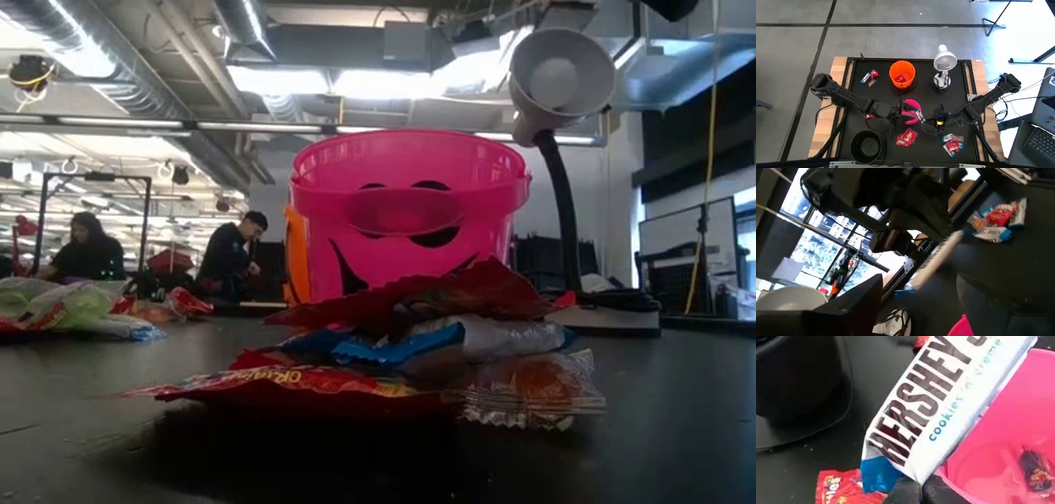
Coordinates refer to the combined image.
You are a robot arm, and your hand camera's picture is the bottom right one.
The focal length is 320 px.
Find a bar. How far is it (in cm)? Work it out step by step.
Pixel: (954, 369)
Edges: (919, 351), (993, 400)
Apparent span = sqrt((993 - 919)**2 + (400 - 351)**2) = 89 px
True span ~ 2.9 cm
Depth = focal length * true span / apparent span = 320 * 2.9 / 89 = 10.4 cm
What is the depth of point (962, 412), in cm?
9.8
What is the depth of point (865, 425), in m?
0.405
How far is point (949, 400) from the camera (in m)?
0.099
